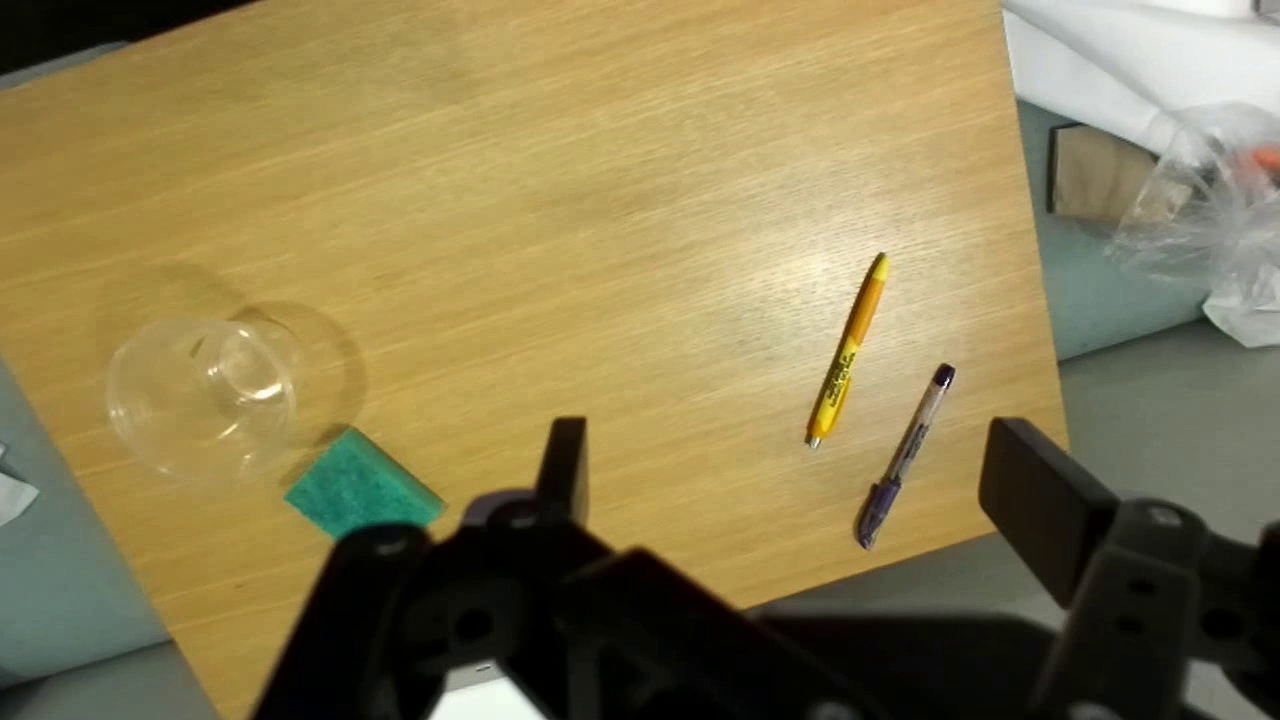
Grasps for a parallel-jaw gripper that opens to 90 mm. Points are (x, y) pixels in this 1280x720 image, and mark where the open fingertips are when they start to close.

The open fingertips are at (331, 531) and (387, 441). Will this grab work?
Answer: Yes

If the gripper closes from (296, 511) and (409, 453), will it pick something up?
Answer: Yes

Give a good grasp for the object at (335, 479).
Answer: [[314, 530], [393, 437]]

